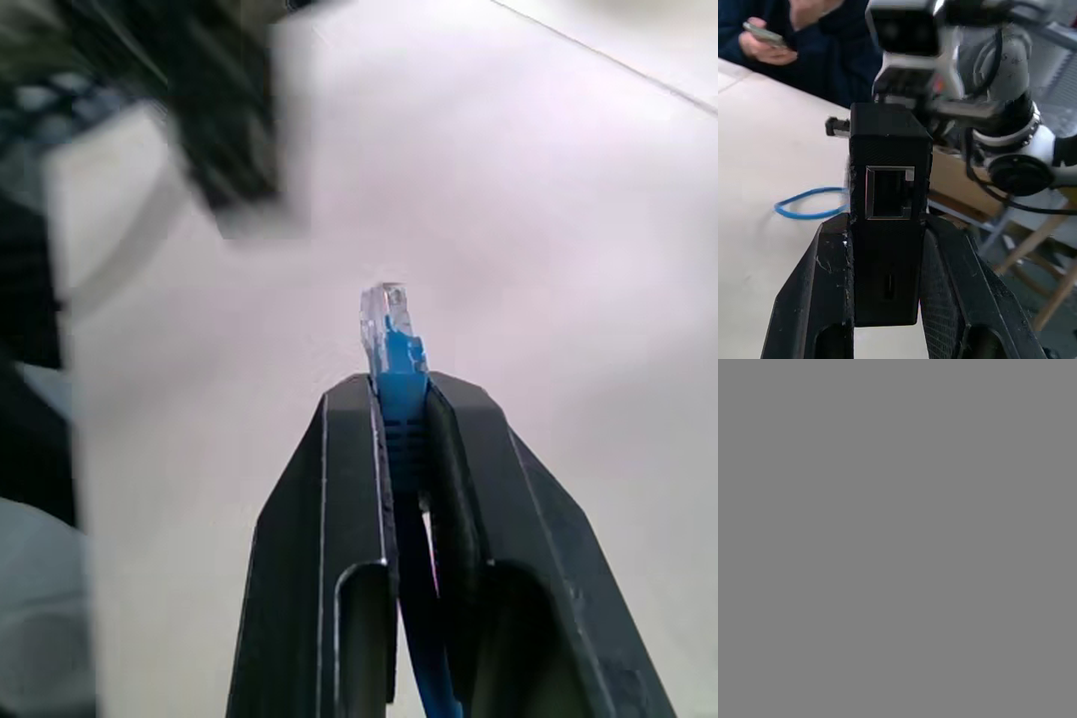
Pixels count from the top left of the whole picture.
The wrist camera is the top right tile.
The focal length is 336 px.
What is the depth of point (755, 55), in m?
0.690
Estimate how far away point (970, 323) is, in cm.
5.9
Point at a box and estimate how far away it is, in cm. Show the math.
Position in the image: (887, 246)
Opposite edges: (850, 215), (924, 215)
Size in pixels = 924 - 850 = 74 px
Real size ≈ 2.0 cm
Depth = focal length * real size / size in pixels = 336 * 2.0 / 74 = 9.1 cm
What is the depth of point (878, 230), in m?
0.090
